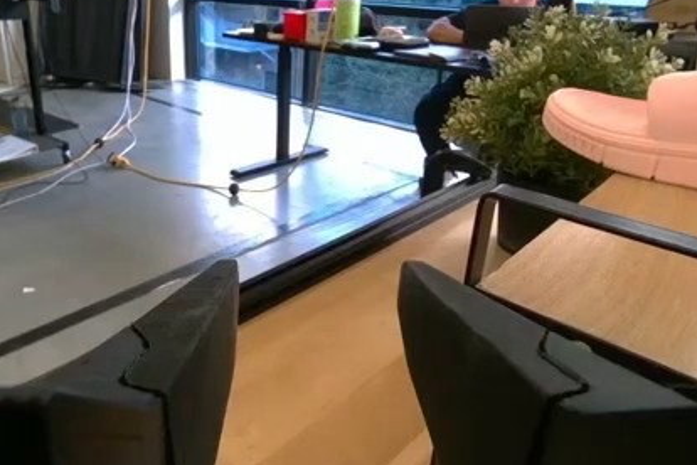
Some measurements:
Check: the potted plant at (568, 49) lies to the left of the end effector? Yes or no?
No

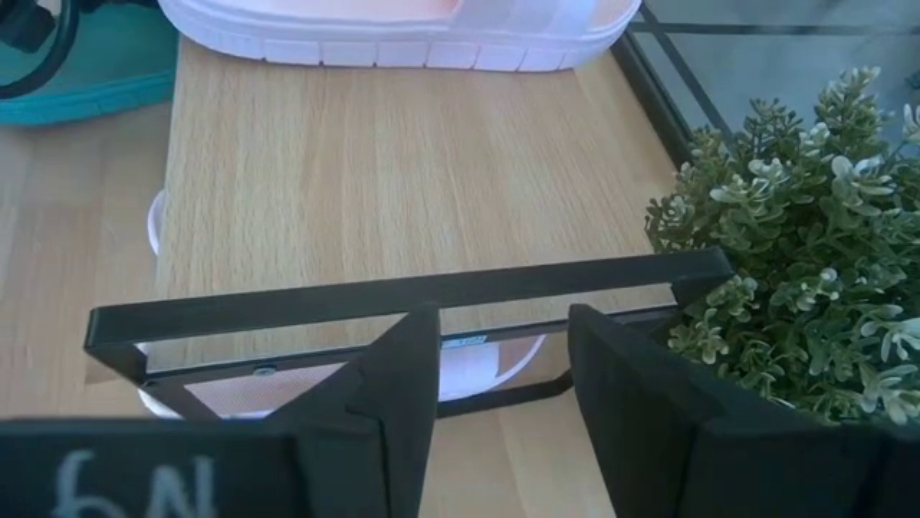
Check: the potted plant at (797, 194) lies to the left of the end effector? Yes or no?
No

